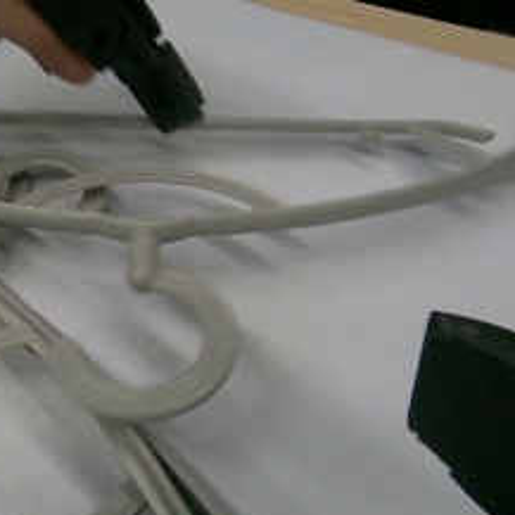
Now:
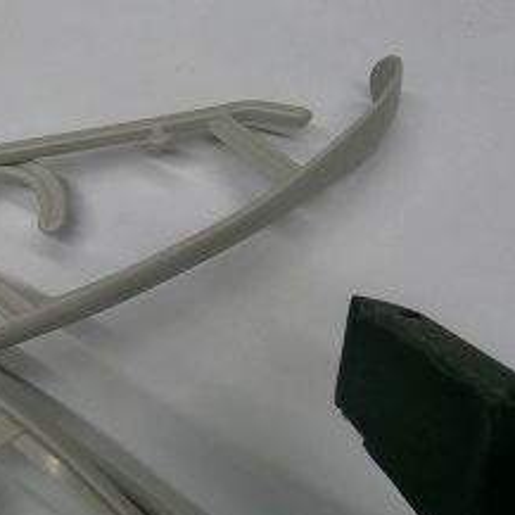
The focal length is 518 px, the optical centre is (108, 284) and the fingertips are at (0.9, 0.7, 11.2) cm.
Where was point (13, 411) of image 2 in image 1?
[37, 322]
